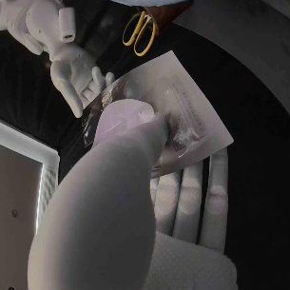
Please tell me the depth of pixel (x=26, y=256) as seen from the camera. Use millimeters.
623
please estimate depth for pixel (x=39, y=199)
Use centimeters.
97.8
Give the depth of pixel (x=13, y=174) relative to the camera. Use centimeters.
83.0
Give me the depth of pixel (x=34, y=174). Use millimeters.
1039
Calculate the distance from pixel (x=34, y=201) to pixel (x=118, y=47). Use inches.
58.0
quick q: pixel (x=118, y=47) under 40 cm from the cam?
nope
